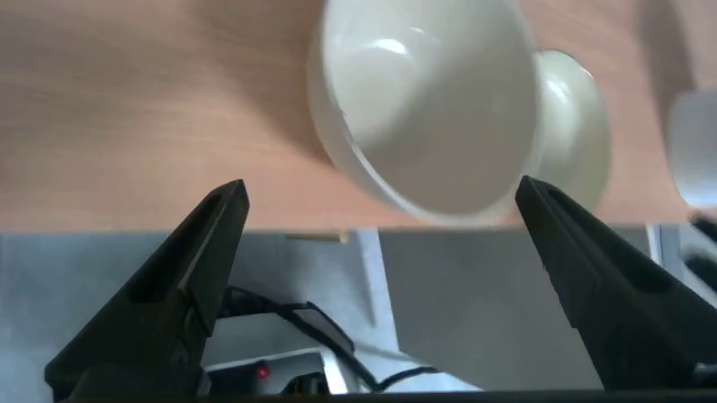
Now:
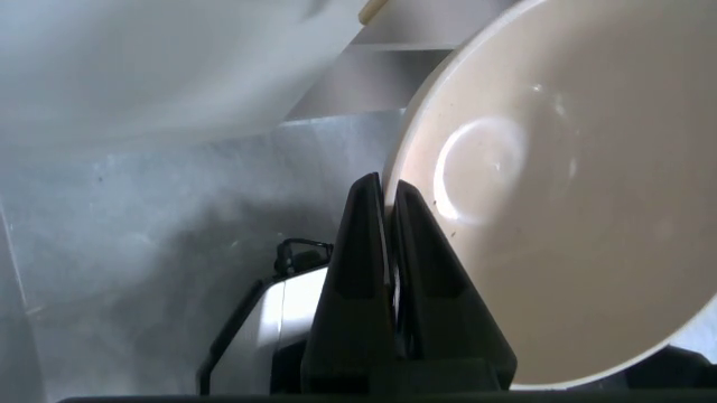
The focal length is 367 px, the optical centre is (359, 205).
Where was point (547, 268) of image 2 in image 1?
out of view
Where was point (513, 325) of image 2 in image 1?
out of view
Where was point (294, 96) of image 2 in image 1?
hidden
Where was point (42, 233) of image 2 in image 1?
[33, 265]
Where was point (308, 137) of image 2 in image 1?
hidden
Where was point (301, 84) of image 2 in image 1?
hidden
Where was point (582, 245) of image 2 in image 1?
out of view
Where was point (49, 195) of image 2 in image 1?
[48, 235]
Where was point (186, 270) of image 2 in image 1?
hidden
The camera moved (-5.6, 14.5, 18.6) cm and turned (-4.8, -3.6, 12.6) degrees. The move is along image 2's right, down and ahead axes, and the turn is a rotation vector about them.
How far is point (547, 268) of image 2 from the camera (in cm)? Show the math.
Match in image 1: out of view, so can't triangulate
Depth ≈ 16.2 cm
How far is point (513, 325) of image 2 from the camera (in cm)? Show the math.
Match in image 1: out of view, so can't triangulate
Depth ≈ 15.2 cm
